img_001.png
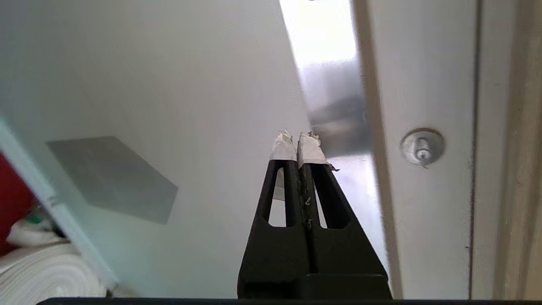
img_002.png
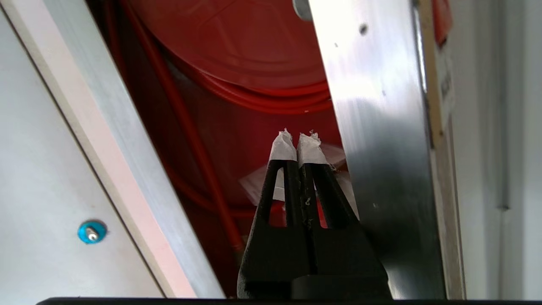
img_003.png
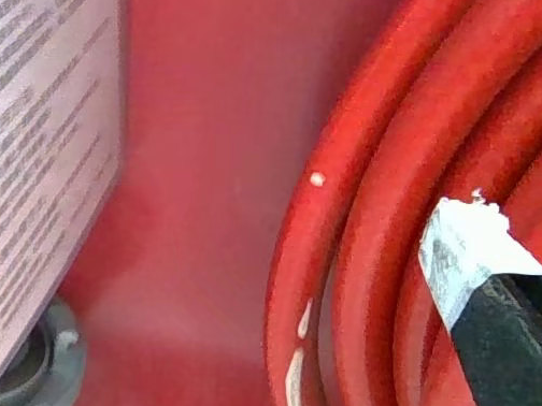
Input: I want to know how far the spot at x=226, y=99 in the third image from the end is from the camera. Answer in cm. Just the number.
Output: 32.3
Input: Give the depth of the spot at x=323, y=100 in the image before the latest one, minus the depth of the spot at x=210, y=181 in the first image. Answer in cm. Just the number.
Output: 9.0
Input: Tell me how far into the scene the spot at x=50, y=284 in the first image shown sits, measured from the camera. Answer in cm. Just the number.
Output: 50.6
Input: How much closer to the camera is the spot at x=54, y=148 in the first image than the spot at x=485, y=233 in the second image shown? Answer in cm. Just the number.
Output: 16.6
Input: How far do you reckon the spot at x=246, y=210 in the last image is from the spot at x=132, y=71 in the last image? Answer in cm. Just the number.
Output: 7.7
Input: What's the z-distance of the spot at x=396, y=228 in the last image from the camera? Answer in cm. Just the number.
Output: 21.1
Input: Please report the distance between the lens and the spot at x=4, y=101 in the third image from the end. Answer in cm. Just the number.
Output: 39.4
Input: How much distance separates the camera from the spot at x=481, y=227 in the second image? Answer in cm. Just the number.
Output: 58.3
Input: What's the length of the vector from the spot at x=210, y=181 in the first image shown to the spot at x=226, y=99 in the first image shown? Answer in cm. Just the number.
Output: 12.5
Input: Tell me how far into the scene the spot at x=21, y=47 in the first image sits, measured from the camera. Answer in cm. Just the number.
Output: 34.6
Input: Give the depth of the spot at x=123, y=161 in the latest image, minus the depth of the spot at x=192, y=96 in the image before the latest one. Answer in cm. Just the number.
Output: -19.8
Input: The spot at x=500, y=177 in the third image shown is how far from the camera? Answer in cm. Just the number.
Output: 19.4
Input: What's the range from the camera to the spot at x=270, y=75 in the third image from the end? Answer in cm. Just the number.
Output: 29.8
